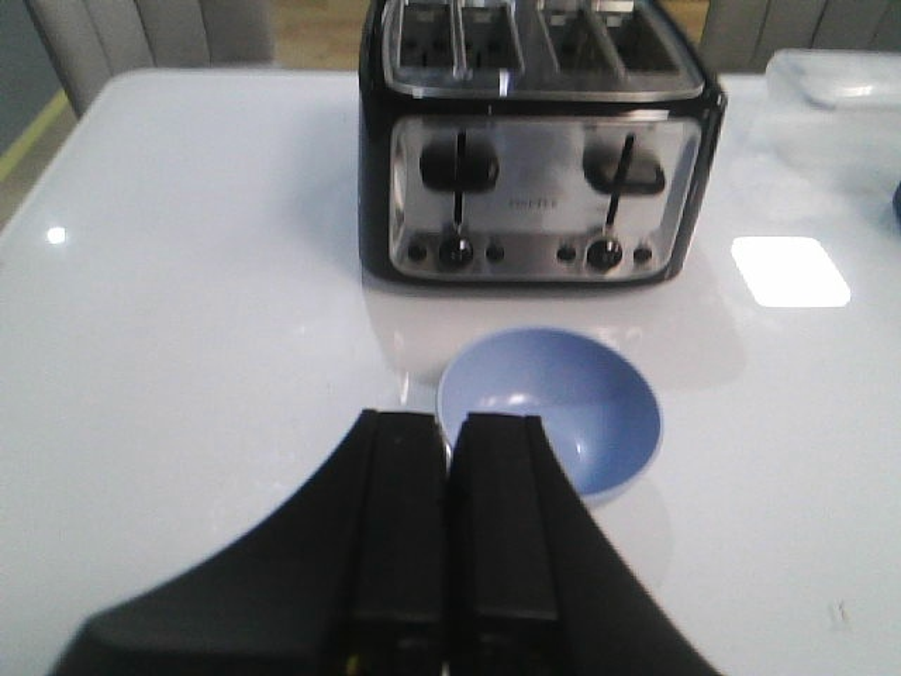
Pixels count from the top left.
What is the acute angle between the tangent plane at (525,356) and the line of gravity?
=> 25°
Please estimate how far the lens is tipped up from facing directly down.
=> 44°
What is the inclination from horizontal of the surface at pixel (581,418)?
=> 28°
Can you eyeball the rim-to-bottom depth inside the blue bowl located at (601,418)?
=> 5 cm
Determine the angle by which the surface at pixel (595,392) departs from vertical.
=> 32°
